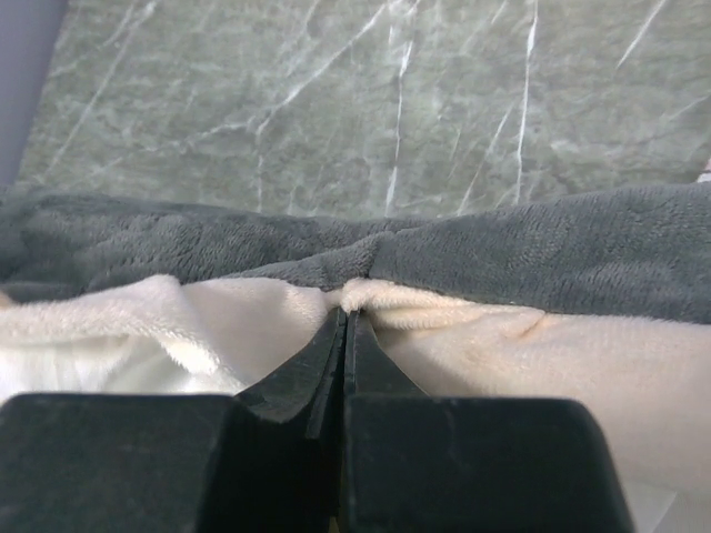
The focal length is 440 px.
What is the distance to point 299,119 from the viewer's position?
0.397 metres

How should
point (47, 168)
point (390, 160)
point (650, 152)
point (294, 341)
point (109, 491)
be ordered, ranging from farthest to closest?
1. point (47, 168)
2. point (390, 160)
3. point (650, 152)
4. point (294, 341)
5. point (109, 491)

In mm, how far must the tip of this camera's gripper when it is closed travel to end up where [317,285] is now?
34

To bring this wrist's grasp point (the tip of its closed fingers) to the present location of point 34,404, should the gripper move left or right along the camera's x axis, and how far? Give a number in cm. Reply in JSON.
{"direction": "left", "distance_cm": 2.0}

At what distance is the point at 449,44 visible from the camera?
0.357 meters

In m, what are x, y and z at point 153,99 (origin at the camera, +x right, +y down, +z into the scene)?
(-0.223, -0.174, 0.457)

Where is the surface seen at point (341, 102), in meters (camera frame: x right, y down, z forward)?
(-0.020, -0.143, 0.384)

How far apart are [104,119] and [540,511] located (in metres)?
0.569

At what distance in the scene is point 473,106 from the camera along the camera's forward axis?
345 mm

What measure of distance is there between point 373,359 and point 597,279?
0.389 ft

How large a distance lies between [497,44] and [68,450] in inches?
15.20

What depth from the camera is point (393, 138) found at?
14.36 inches

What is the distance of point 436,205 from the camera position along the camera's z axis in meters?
0.347

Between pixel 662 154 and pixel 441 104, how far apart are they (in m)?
0.163

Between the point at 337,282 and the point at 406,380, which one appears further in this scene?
the point at 337,282

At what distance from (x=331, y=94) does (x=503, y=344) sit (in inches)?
12.05

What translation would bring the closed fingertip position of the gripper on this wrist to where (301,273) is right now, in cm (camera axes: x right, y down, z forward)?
(-2.1, -1.5, 3.1)

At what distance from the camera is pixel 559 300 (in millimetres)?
171

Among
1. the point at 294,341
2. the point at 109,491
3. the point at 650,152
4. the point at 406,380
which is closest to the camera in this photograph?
the point at 109,491

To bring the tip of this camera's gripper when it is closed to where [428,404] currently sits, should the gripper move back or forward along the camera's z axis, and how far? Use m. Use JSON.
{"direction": "back", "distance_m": 0.116}

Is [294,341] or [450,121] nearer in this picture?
[294,341]

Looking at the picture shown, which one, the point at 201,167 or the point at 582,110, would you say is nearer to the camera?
the point at 582,110

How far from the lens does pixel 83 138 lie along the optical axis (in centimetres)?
48.7

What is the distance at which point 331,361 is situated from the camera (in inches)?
3.80

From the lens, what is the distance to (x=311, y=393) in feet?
0.254

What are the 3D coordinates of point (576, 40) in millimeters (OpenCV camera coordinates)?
(159, -168, 324)

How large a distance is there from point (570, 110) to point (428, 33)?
0.440ft
